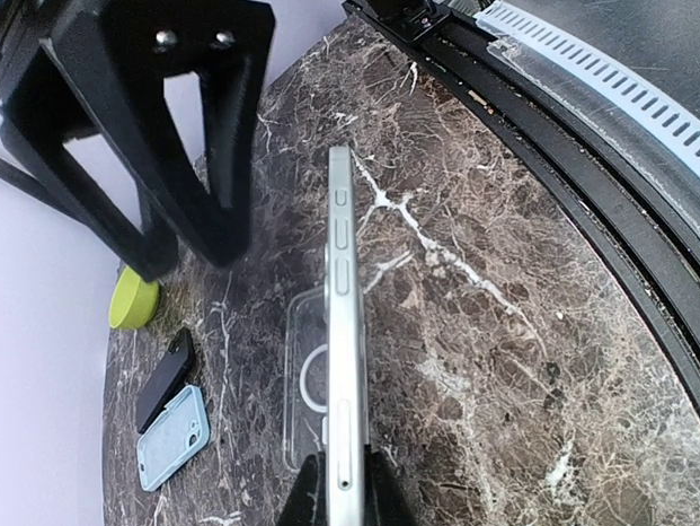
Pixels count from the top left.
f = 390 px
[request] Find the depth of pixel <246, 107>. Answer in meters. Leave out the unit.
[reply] 0.104
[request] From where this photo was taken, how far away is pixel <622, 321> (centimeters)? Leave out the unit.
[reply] 18.0
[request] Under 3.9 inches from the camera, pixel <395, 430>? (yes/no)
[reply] no
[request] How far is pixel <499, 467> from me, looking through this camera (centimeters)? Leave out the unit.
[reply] 19.0
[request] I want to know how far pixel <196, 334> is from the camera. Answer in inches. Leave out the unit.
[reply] 17.1
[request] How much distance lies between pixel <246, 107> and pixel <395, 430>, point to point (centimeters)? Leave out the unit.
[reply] 21.6
